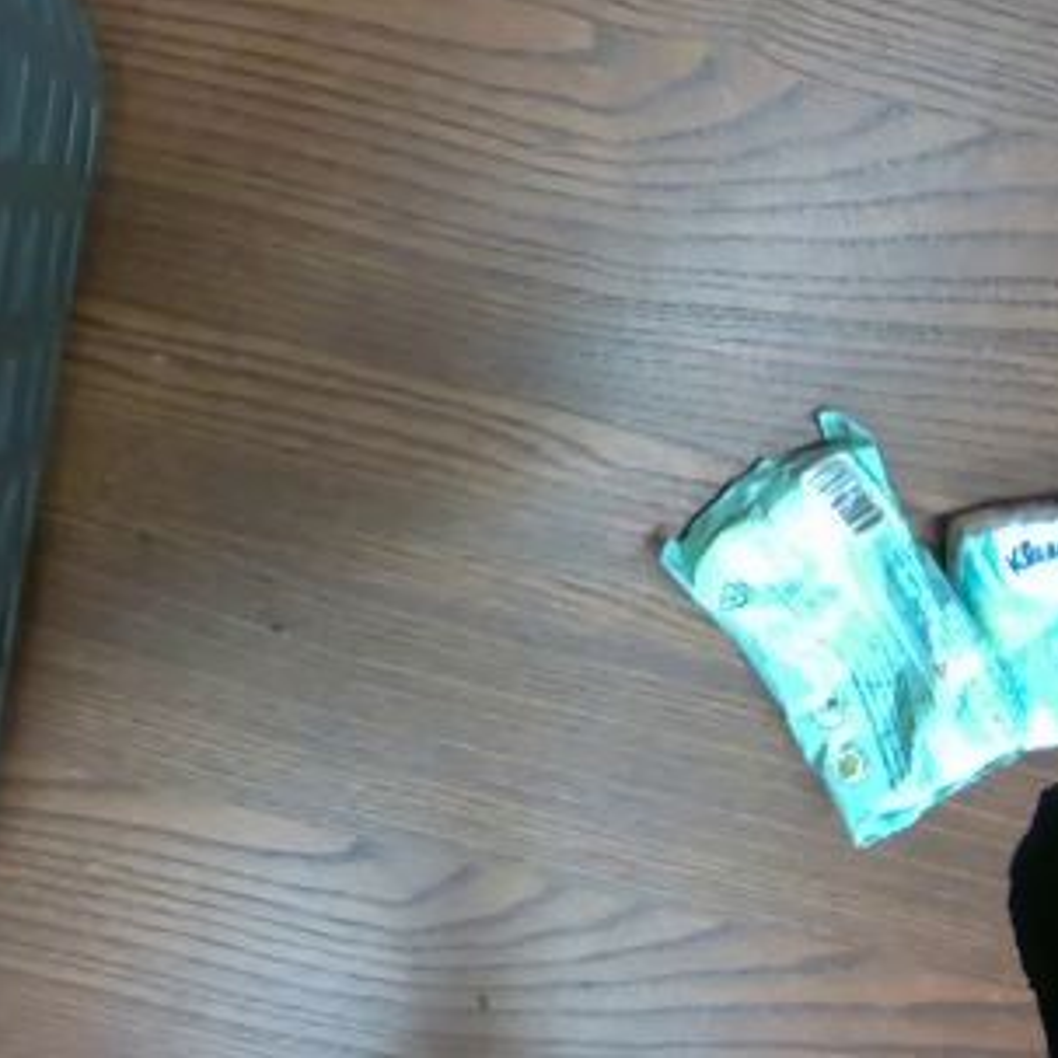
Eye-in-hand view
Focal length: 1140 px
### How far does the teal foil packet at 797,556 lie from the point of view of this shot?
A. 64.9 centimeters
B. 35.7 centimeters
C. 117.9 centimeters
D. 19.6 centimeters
B.

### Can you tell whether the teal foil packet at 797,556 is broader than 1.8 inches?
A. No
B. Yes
B.

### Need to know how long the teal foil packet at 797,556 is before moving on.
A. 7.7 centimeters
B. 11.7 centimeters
B.

